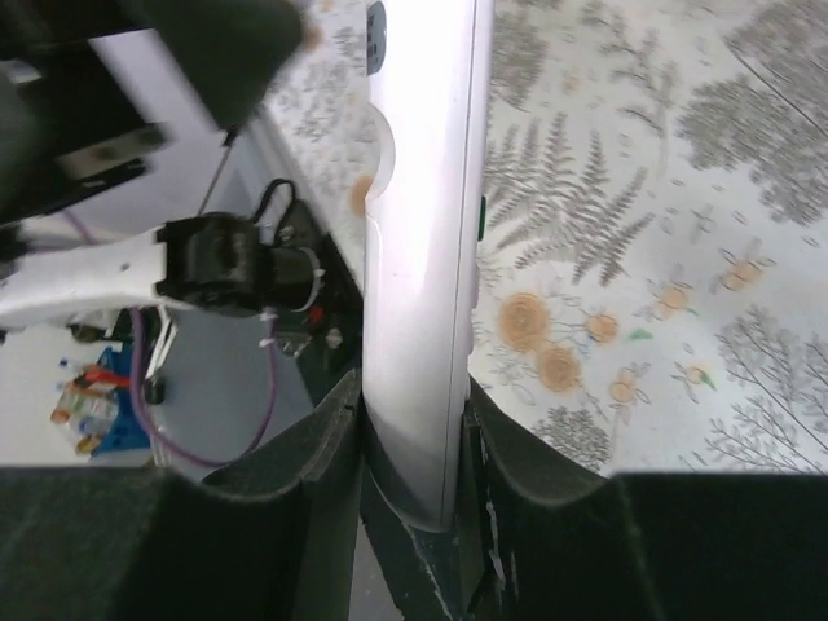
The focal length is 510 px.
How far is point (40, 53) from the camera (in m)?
0.18
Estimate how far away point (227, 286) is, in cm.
41.6
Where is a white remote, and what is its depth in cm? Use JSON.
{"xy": [430, 45], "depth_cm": 8.6}
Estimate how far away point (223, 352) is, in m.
0.68
